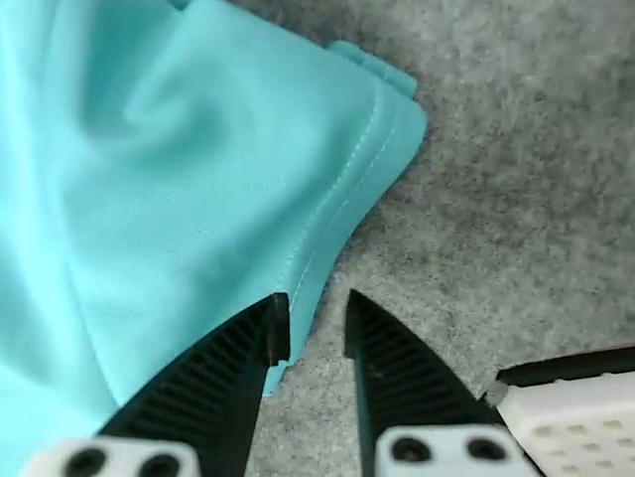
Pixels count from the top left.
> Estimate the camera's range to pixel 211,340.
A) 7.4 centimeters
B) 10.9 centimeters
B
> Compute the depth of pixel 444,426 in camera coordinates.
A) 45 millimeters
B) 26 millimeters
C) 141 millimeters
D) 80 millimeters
D
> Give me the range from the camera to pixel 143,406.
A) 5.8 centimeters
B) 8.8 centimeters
B
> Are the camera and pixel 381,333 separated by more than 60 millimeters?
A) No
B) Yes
B
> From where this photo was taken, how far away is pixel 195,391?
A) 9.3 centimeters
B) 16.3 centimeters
A
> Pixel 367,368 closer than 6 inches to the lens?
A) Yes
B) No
A
